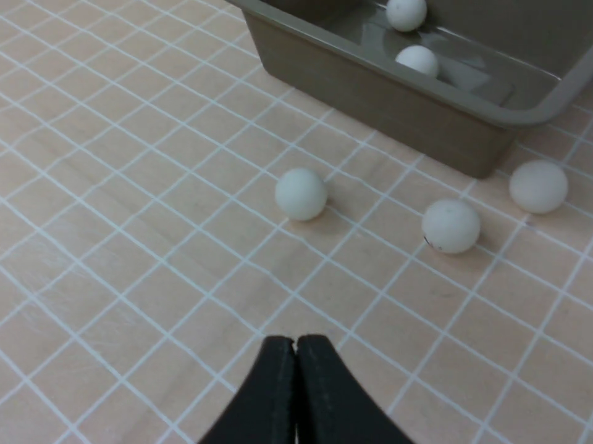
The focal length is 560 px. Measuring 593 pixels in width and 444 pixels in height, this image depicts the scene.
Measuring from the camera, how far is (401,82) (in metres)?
0.422

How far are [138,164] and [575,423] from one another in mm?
372

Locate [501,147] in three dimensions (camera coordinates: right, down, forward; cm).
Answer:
(14.9, -5.4, 41.5)

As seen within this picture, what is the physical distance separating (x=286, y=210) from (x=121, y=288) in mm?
133

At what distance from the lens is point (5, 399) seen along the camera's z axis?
1.141 feet

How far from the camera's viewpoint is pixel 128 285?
40.1 cm

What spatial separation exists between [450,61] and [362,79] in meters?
0.155

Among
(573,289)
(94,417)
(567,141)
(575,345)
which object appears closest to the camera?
(94,417)

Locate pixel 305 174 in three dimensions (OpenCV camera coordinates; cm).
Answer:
(0.7, -3.5, 41.8)

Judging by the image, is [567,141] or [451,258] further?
[567,141]

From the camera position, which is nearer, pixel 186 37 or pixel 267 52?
pixel 267 52

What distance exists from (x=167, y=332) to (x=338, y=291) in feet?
0.400

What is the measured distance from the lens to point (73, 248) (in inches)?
16.62

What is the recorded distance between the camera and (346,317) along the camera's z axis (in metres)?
0.383

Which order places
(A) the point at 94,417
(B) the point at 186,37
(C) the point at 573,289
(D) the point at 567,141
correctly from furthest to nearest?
(B) the point at 186,37 > (D) the point at 567,141 > (C) the point at 573,289 > (A) the point at 94,417

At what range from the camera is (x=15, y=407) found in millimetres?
345

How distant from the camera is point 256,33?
50.7 cm

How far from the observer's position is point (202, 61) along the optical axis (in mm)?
569

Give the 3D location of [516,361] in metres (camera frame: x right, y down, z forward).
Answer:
(0.140, 0.089, 0.362)

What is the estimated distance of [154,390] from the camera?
351 millimetres

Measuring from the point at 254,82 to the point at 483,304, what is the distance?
0.301 meters

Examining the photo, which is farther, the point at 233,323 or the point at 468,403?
the point at 233,323
